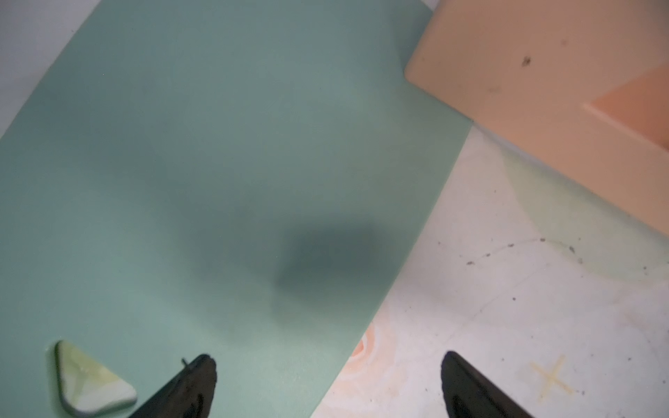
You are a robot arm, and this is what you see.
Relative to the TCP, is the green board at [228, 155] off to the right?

Nope.

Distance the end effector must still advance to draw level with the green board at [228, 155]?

Approx. 8.4 centimetres.

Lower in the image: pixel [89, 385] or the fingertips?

Pixel [89, 385].

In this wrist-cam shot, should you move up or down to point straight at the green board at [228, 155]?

Up.

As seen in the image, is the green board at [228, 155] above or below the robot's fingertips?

Above.

